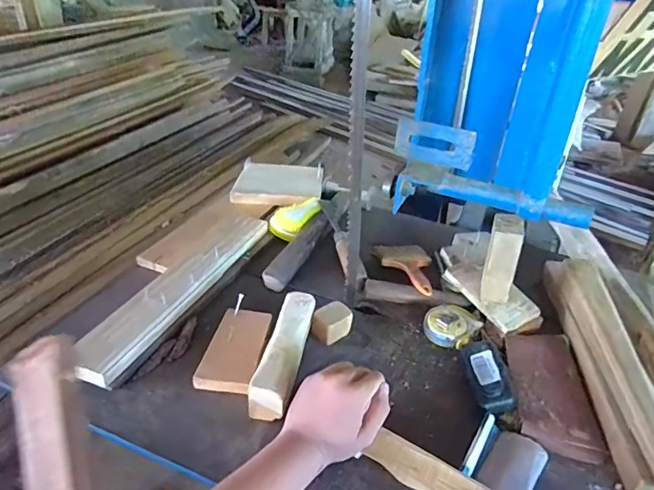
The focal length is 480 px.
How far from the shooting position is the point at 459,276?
738 mm

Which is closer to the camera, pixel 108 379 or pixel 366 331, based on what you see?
pixel 108 379

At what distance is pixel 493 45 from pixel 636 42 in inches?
14.50

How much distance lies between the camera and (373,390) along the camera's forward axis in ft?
1.699

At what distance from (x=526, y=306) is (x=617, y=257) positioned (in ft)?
6.076

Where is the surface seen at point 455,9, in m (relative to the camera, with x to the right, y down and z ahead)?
(0.260, -0.476, 0.962)

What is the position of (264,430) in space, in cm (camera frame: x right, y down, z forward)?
(-7.2, 21.4, 55.7)

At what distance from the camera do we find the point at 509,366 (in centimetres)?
60.9

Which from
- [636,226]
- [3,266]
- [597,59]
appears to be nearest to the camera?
[597,59]

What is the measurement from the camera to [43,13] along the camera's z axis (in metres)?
2.277

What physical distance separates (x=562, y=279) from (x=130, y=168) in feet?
4.910

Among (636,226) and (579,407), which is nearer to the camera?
(579,407)

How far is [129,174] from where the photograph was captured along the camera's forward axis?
1.726 meters

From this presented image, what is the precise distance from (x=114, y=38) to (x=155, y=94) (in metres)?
0.236

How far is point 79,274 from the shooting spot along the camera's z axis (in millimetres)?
1519

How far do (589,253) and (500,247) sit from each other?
1.002 ft

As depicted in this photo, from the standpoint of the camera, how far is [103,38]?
177.8 cm

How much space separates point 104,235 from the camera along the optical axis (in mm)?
1620

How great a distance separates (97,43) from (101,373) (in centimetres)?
159.0

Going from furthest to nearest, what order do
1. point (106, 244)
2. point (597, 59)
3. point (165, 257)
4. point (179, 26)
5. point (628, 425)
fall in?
1. point (179, 26)
2. point (106, 244)
3. point (165, 257)
4. point (597, 59)
5. point (628, 425)

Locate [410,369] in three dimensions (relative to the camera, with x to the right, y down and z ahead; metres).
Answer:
(0.112, 0.167, 0.637)

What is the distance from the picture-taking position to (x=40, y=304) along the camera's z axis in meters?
1.428

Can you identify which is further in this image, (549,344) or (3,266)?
(3,266)
